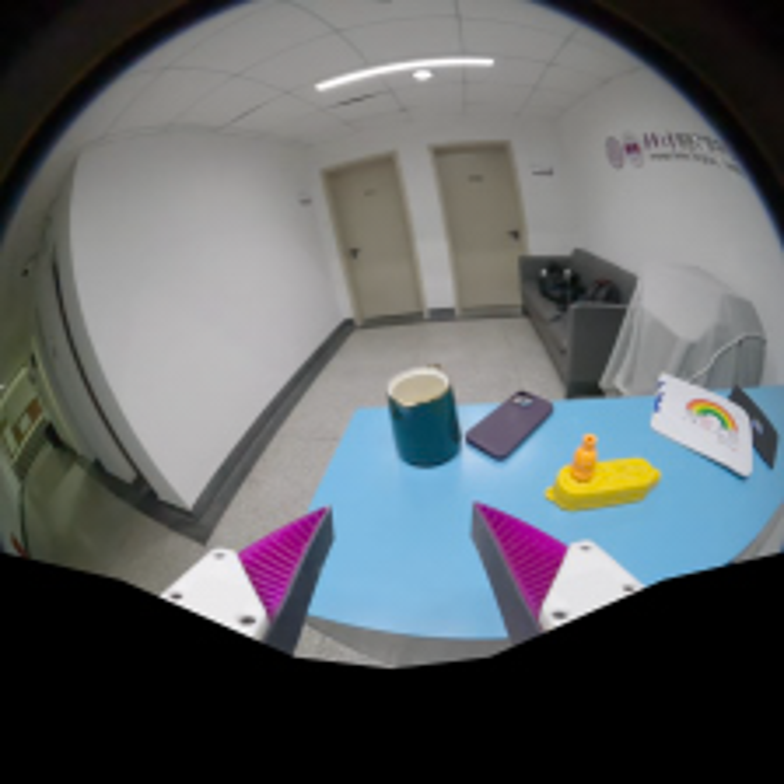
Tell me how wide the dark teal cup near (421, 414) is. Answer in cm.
Side to side, the width of the dark teal cup near (421, 414) is about 8.7cm.
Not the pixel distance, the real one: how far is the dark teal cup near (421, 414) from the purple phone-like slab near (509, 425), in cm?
The distance separating the dark teal cup near (421, 414) and the purple phone-like slab near (509, 425) is roughly 17.0cm.
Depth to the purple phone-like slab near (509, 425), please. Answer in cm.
The depth of the purple phone-like slab near (509, 425) is 46.9cm.
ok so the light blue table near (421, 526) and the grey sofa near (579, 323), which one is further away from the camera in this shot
When the light blue table near (421, 526) and the grey sofa near (579, 323) are compared by camera distance, the farther is the grey sofa.
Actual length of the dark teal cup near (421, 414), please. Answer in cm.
At full length, the dark teal cup near (421, 414) measures close to 14.9cm.
